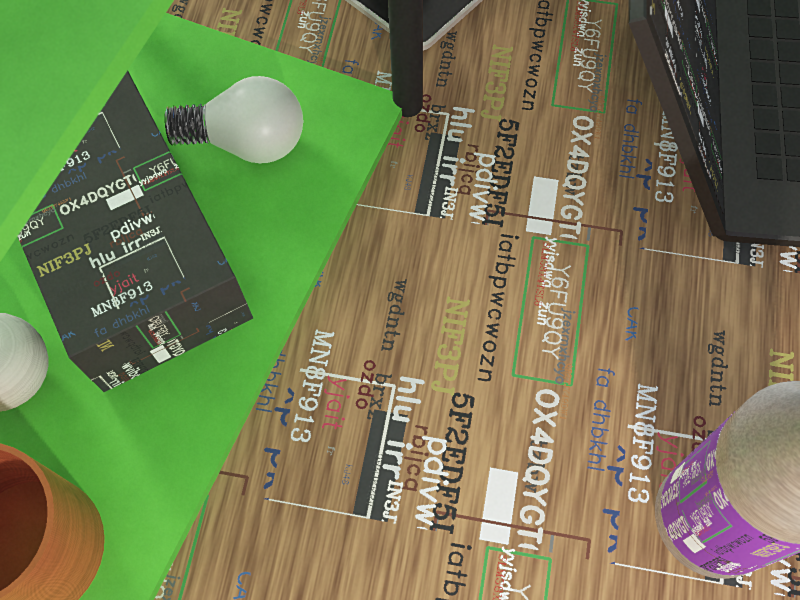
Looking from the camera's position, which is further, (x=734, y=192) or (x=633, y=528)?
(x=734, y=192)

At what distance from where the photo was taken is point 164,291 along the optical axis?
0.514m

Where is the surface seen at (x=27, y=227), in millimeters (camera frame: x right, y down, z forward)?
(-212, -41, 532)

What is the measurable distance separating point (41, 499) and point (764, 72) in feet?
1.751

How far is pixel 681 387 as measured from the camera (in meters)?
0.559

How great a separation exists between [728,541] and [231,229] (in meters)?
0.345

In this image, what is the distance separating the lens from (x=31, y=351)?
20.62 inches

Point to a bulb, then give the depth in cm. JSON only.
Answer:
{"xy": [242, 120], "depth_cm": 57.2}

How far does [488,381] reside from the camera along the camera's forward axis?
56.4 centimetres

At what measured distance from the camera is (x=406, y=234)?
604mm

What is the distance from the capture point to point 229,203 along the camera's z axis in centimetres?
60.6

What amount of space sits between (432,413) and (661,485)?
13.7 cm

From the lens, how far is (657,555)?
0.521m

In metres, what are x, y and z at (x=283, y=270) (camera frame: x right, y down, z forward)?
(-0.073, -0.019, 0.586)

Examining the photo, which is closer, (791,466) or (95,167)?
(791,466)

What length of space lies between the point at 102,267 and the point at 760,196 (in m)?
0.406

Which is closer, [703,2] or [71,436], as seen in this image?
[71,436]

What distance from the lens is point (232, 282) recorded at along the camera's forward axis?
0.520 meters
